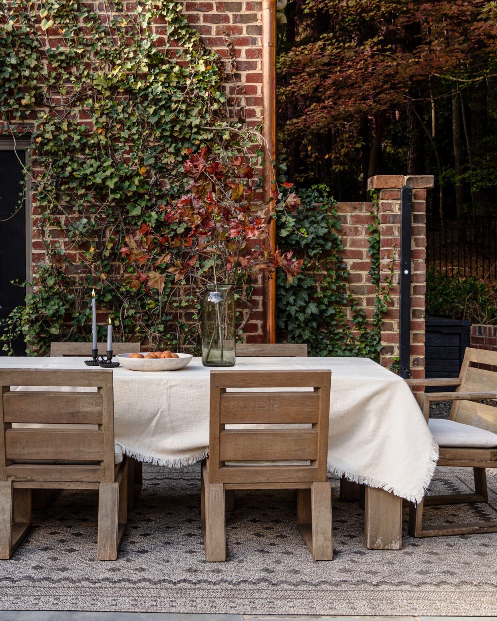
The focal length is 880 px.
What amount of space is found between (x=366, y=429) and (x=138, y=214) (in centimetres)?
257

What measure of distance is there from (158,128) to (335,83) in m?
7.47

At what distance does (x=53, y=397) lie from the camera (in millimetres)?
4013

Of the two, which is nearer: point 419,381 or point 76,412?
point 76,412

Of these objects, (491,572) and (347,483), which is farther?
(347,483)

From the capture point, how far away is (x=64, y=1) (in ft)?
19.8

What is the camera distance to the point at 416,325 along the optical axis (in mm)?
6234

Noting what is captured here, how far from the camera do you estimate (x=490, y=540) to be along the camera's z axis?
4.55 metres

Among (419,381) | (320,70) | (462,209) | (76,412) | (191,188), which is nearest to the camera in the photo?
(76,412)

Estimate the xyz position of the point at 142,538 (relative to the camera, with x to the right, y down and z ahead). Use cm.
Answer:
(-53, 112, 443)

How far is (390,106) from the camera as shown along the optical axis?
14338 millimetres

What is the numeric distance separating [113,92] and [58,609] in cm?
381

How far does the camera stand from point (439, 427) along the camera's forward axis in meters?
4.71

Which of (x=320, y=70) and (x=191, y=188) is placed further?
(x=320, y=70)

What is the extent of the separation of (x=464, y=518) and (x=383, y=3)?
30.9 ft

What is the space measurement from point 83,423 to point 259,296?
8.30 feet

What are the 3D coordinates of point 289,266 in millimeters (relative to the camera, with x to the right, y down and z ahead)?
(217, -231, 4684)

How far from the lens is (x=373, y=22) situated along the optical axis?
1353cm

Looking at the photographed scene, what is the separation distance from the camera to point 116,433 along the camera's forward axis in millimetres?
4262

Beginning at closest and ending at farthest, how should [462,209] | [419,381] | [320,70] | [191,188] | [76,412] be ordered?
[76,412]
[419,381]
[191,188]
[320,70]
[462,209]

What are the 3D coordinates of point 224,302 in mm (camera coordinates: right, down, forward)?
(-127, -45, 4626)

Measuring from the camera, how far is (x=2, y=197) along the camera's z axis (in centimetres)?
627

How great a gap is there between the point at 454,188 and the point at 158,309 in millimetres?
20689
